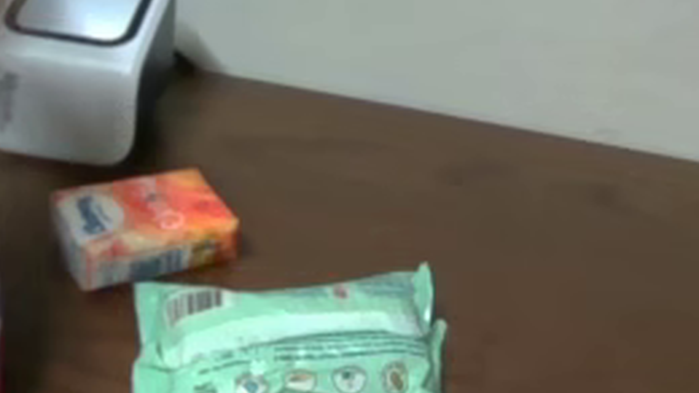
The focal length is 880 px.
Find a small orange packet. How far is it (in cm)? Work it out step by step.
Pixel: (149, 227)
Endpoints: (61, 243), (227, 210)
Size in pixels = sqrt((227 - 61)^2 + (243 - 210)^2) = 169 px
Actual size: about 7.4 cm
Distance from the camera = focal length * actual size / size in pixels = 880 * 7.4 / 169 = 38.5 cm
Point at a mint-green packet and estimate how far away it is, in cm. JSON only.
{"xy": [326, 348], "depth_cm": 32.8}
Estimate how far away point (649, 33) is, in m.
0.574
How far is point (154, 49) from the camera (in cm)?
48.7
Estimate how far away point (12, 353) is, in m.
0.345
